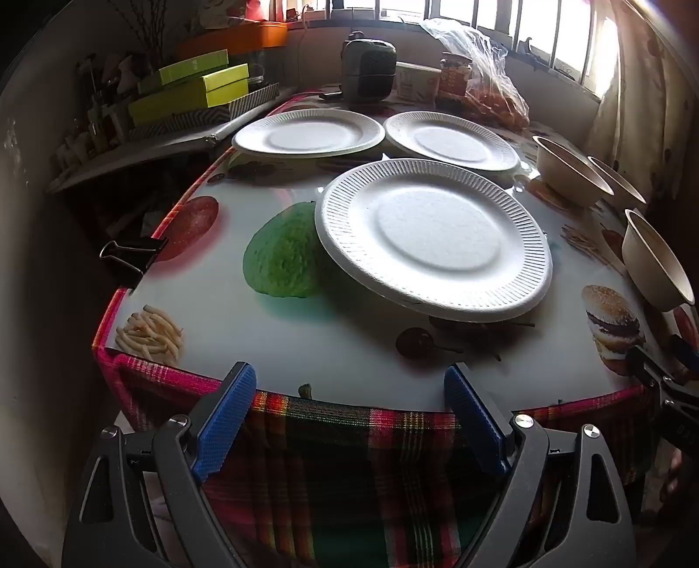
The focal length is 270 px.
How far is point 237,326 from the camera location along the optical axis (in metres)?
0.134

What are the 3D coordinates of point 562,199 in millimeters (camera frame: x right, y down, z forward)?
(265, -116, 237)

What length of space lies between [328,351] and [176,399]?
0.087 meters

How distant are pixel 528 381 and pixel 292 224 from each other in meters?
0.179

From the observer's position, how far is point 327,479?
116mm

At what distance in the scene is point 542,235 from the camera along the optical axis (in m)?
0.166

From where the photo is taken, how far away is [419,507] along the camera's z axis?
0.105 metres

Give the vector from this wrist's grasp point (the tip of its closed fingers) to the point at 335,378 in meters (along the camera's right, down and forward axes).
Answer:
(-0.005, 0.004, -0.012)

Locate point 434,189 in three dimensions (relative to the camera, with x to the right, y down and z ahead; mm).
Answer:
(75, -89, 212)

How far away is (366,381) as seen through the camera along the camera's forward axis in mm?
118

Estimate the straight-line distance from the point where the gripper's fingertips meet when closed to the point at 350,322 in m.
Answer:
0.021

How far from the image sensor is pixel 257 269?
0.517 ft

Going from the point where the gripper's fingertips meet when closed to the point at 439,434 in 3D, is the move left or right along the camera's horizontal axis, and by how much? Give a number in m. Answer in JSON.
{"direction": "right", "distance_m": 0.041}

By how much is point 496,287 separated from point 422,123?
0.282 meters

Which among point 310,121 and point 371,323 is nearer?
point 371,323

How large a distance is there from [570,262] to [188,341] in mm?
281

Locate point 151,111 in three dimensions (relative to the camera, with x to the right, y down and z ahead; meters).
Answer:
(-0.423, -0.393, 0.359)

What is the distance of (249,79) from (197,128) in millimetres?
191

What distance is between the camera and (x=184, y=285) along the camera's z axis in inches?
5.90

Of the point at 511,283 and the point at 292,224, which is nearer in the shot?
the point at 511,283

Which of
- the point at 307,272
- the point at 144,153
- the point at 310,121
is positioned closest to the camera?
the point at 307,272

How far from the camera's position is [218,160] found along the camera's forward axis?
0.848 feet

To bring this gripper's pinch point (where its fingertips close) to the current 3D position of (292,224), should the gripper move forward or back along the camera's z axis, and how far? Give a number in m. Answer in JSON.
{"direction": "forward", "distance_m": 0.053}

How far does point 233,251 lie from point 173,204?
0.593 metres

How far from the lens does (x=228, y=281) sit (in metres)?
0.152

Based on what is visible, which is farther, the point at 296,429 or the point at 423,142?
the point at 423,142

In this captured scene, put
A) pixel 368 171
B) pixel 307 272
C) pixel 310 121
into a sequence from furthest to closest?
pixel 310 121
pixel 368 171
pixel 307 272
